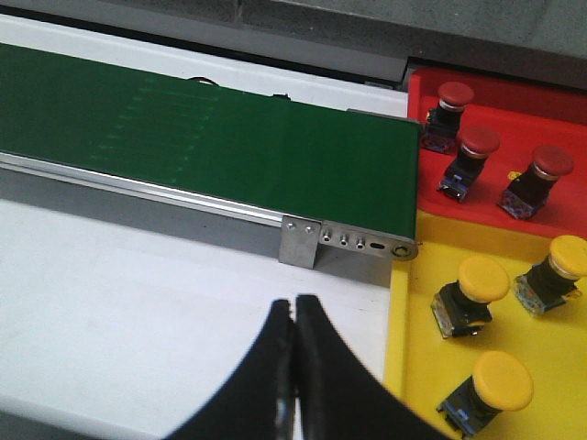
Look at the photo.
Q: After giving the photo a quarter turn to the left, is the gripper below or above the red button seen at 551,158?
A: below
Q: Which of the gripper's sides, left or right, faces the yellow button seen at 483,280 from the wrist camera's view?
A: right
